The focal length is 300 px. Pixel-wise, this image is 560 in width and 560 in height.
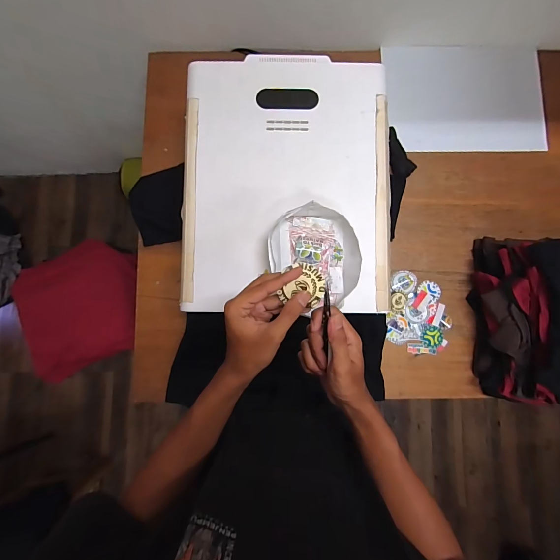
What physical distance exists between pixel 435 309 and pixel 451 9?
74.3cm

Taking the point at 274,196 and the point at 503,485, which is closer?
the point at 274,196

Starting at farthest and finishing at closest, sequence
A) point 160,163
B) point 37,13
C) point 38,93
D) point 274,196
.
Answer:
point 38,93 → point 37,13 → point 160,163 → point 274,196

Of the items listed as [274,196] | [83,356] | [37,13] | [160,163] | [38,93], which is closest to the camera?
[274,196]

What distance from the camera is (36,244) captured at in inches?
60.51

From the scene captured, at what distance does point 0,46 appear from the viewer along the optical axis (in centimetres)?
118.3

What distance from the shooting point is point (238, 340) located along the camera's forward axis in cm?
35.0

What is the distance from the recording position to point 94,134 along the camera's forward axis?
5.022 feet

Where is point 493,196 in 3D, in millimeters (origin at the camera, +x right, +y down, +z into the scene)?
(536, -209, 747)

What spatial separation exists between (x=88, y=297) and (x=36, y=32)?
120.3 cm

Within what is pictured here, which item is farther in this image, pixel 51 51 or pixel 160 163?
pixel 51 51

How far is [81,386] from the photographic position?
4.641 feet

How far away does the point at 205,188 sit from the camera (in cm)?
57.7

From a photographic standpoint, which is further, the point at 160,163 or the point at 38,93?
the point at 38,93

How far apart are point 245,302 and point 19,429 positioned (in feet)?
5.676

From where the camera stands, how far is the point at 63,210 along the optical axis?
1569 mm

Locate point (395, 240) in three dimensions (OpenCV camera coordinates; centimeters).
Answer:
(28.8, -9.7, 73.9)

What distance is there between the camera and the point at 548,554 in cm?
141.4

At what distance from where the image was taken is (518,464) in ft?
4.811

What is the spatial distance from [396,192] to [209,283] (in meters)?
0.517

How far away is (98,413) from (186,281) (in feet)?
4.259

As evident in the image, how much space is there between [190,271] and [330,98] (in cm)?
43.9

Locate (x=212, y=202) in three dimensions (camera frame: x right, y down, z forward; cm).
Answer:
(-12.9, -15.0, 57.3)
